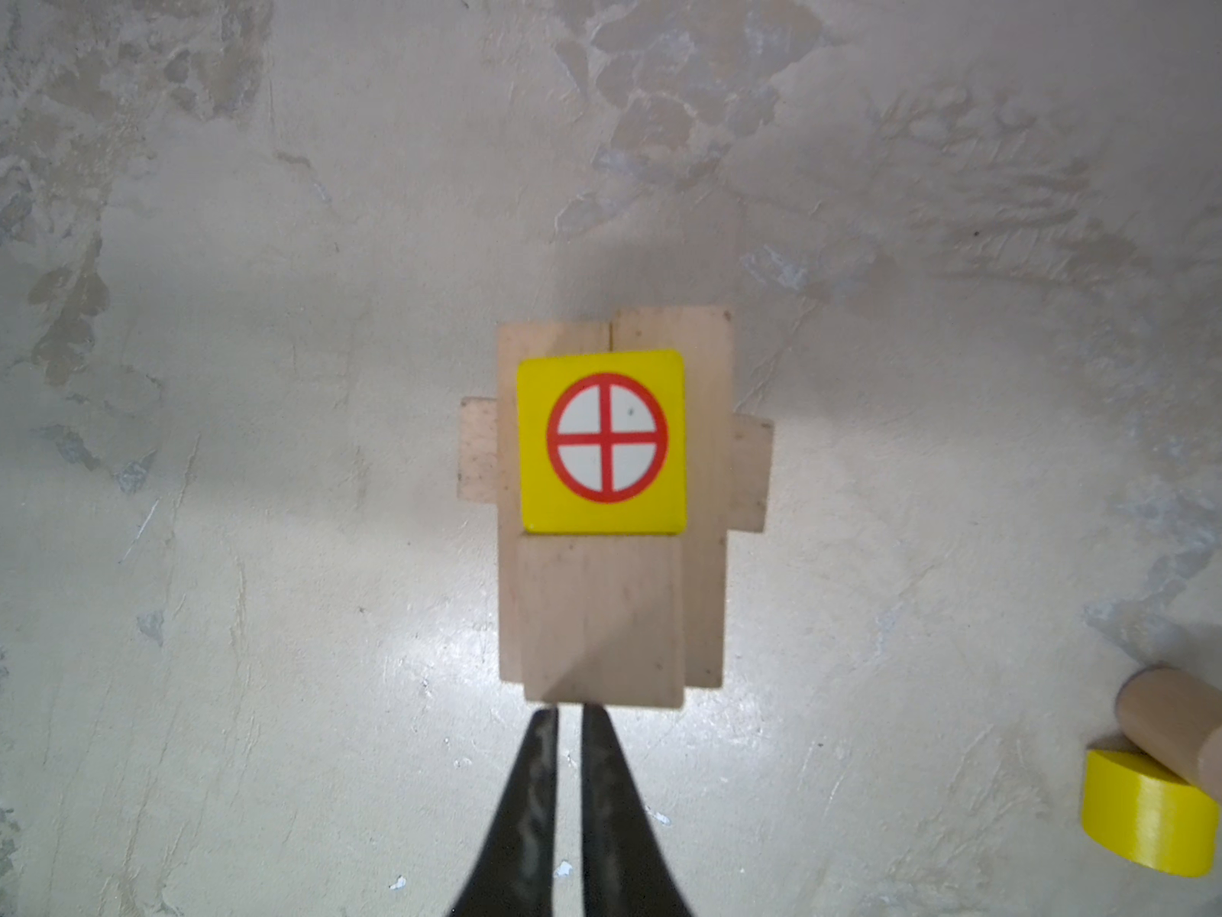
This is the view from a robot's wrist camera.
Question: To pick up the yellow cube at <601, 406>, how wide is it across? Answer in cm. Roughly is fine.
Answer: Roughly 3 centimetres

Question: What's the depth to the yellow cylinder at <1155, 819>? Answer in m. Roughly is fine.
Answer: Roughly 0.17 metres

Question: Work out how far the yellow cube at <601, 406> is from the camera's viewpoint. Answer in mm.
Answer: Roughly 88 millimetres

